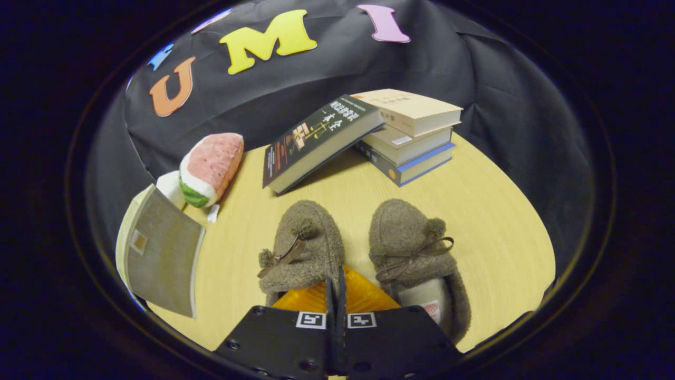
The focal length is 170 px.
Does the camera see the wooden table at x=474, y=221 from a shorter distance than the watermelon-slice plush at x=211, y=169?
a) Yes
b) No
a
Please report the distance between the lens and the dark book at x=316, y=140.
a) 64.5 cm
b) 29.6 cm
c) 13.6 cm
b
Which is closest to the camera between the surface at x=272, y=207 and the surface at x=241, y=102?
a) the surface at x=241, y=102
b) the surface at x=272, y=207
b
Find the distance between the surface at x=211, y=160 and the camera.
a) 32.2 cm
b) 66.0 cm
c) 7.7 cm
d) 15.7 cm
a
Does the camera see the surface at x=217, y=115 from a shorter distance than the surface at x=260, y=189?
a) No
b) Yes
a
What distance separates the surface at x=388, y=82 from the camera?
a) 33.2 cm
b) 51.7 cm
b
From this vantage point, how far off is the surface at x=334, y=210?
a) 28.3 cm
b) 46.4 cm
a
